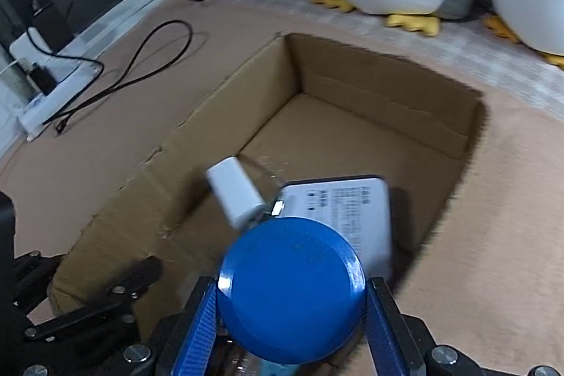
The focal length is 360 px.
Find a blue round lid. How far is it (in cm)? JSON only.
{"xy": [292, 281], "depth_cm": 11.3}
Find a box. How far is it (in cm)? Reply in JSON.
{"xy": [311, 108], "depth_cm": 28.9}
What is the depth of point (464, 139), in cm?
22.0
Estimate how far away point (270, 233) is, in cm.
11.8
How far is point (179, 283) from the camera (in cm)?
23.4
